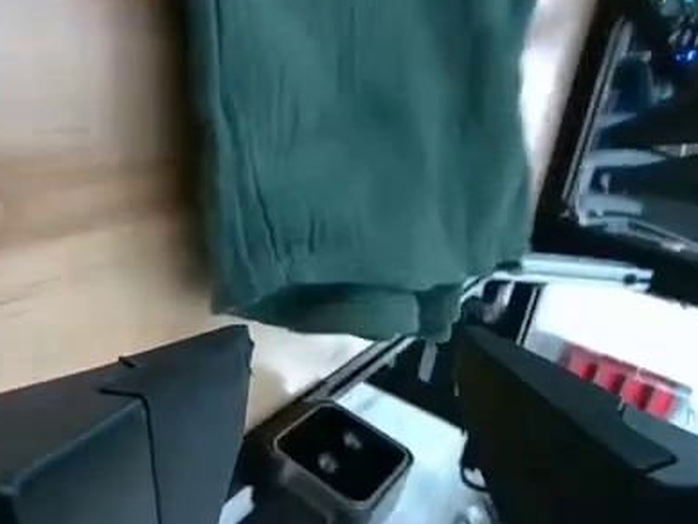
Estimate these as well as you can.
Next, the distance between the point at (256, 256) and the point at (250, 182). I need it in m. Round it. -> 0.02 m.
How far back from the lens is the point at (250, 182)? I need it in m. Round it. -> 0.15 m.
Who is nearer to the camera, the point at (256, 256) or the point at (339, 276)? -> The point at (256, 256).
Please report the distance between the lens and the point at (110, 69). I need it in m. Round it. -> 0.12 m.
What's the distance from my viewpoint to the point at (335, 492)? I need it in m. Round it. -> 0.21 m.
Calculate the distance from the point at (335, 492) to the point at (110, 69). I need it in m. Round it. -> 0.16 m.
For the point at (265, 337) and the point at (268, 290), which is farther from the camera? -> The point at (265, 337).
